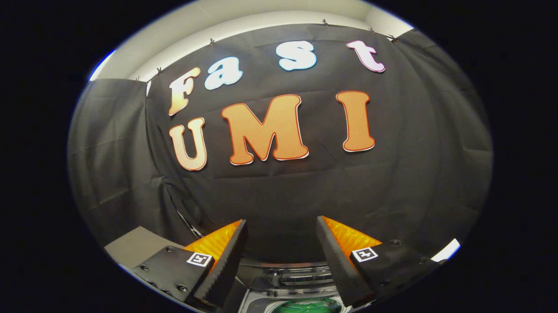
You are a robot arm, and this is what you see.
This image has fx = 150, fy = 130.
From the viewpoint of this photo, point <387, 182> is 594 millimetres away.
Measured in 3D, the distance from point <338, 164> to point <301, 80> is 486 millimetres.
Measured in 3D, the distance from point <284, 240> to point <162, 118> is 1279 millimetres.
